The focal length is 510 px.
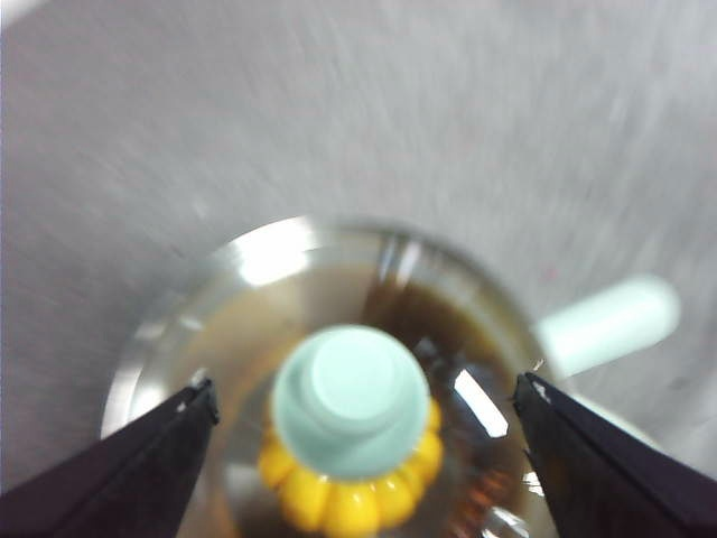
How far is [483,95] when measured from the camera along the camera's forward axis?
467 millimetres

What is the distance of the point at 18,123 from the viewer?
0.408m

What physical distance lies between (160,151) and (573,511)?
0.395m

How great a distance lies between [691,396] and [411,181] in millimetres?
250

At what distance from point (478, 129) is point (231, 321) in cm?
32.7

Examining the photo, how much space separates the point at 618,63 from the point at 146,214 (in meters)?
0.459

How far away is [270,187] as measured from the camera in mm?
399

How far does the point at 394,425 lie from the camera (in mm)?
153

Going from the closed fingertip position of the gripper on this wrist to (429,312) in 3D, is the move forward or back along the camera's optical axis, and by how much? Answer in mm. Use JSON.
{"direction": "forward", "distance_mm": 83}

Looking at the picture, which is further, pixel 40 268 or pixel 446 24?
pixel 446 24

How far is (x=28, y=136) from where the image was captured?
403mm

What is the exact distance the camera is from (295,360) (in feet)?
0.508

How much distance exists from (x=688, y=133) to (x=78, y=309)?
0.519 m

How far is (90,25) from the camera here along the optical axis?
1.535 feet

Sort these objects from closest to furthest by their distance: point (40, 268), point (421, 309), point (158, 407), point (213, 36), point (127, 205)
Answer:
point (158, 407) < point (421, 309) < point (40, 268) < point (127, 205) < point (213, 36)

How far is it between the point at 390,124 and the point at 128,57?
24.0 centimetres

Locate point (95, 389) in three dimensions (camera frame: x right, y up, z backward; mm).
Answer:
(-166, -74, -314)

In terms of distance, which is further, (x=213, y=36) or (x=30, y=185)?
(x=213, y=36)

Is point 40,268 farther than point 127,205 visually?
No

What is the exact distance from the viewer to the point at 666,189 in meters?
0.428

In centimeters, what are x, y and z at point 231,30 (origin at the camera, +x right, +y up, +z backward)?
(-12.7, 22.4, -48.0)

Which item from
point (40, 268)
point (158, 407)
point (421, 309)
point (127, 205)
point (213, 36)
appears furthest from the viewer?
point (213, 36)

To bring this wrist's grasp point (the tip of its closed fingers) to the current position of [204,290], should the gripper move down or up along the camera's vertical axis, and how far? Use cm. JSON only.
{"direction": "up", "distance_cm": 2.2}

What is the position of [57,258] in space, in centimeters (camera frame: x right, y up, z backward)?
(-21.4, 0.8, -35.4)

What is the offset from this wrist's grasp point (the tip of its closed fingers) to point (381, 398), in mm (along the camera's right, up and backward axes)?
(3, -6, -19)

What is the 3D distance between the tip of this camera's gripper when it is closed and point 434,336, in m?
0.085

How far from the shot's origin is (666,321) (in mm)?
236
